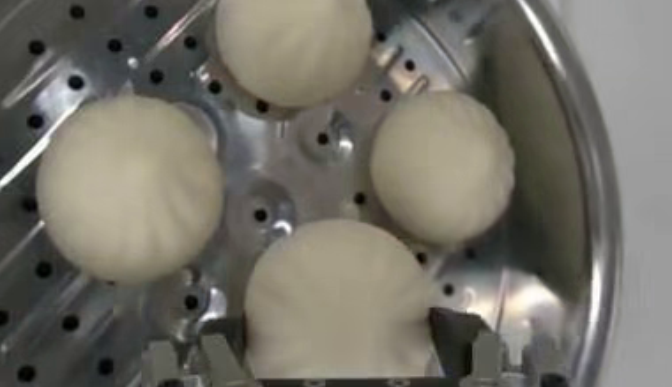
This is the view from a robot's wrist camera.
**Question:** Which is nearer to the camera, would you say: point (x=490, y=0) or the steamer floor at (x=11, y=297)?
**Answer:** the steamer floor at (x=11, y=297)

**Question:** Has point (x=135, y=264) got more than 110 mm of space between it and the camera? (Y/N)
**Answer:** Y

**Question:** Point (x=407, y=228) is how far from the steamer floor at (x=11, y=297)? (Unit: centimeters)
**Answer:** roughly 18.0 cm

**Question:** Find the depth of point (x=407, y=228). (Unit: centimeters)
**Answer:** roughly 29.2 cm

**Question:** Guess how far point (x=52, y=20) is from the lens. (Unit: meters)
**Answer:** roughly 0.257 m

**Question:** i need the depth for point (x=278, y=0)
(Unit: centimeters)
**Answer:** roughly 25.5 cm

